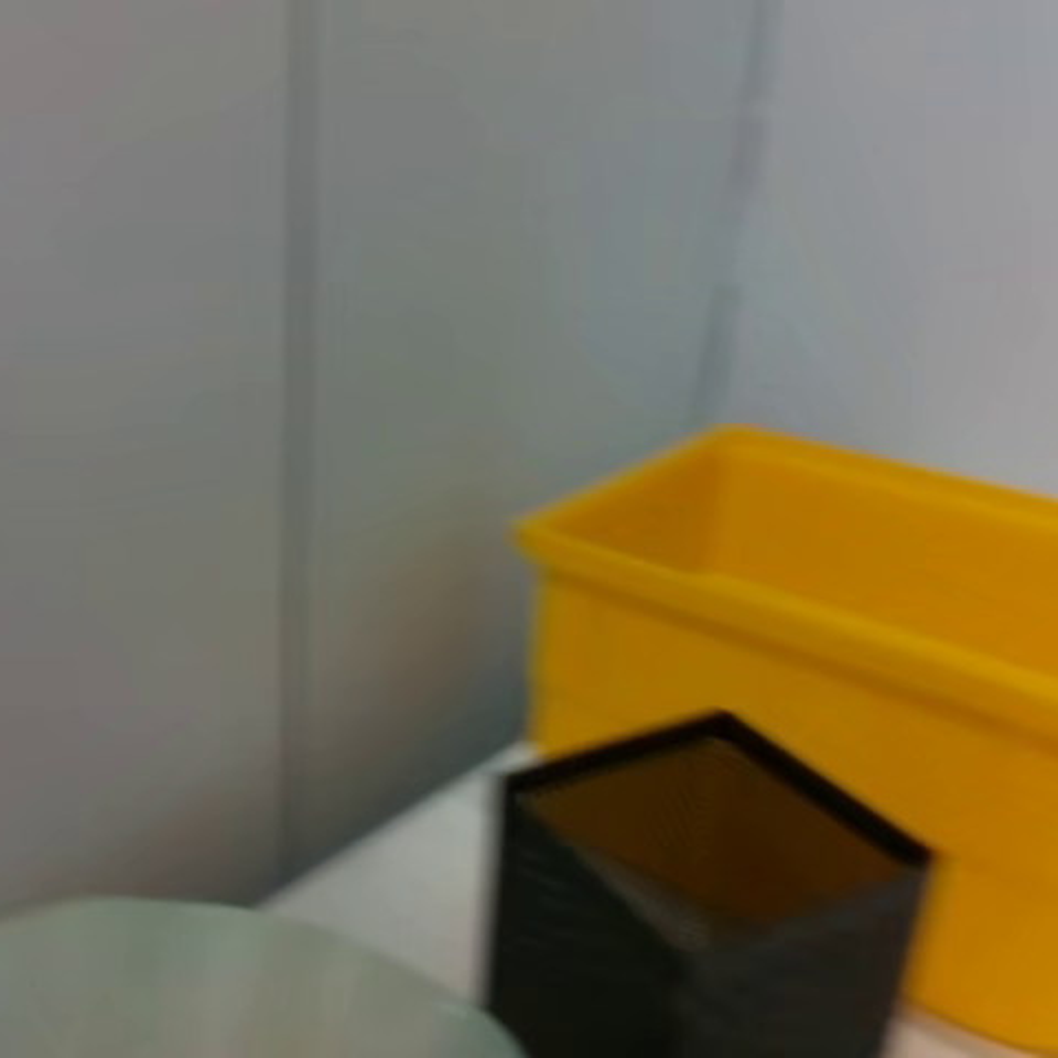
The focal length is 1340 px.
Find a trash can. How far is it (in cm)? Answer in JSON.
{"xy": [702, 902], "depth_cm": 35.9}
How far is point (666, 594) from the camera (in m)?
0.403
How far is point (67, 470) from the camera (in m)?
0.369
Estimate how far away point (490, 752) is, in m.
0.624
